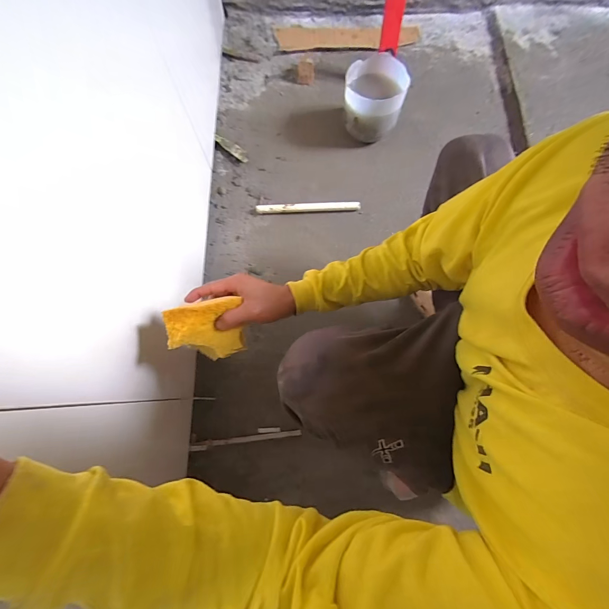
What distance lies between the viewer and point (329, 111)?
905 millimetres

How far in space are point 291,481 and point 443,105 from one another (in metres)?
1.105

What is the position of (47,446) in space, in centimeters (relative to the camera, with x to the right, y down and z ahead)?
(-35.2, 19.4, 42.6)

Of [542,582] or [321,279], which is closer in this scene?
[542,582]

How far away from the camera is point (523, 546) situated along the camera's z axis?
0.170 m

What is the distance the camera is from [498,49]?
100.2 centimetres

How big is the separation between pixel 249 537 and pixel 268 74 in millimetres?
1136

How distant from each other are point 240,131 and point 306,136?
18.9 centimetres

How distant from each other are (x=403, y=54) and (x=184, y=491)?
1278 millimetres

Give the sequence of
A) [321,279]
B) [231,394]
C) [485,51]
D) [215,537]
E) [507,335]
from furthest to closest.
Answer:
[485,51], [231,394], [321,279], [507,335], [215,537]

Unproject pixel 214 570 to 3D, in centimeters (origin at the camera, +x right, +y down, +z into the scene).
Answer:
(-5.7, 16.9, 19.8)

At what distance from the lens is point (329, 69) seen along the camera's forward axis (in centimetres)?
95.4

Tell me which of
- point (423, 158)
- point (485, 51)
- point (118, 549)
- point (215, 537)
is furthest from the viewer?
point (485, 51)

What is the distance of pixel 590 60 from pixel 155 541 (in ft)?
5.116

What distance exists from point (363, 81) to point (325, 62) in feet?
0.764

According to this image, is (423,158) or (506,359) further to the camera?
(423,158)

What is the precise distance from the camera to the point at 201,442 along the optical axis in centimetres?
68.0

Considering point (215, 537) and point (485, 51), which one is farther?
point (485, 51)

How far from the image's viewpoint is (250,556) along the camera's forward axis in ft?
0.689

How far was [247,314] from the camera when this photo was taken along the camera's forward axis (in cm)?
42.9

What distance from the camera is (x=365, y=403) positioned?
353 mm

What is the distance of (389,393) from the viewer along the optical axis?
1.206 feet

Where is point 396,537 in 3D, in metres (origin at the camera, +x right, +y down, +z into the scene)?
(0.063, 0.159, 0.212)
